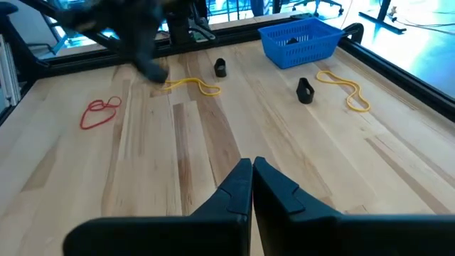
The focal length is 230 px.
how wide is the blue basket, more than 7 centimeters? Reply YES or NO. YES
